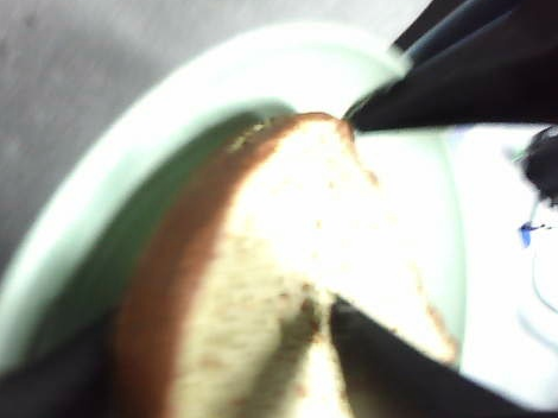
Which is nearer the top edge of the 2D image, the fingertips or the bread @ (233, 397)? The fingertips.
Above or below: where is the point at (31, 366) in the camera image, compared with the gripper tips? Below.
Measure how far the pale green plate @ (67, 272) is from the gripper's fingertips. Approx. 44 mm.
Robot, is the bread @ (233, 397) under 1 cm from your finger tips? No.
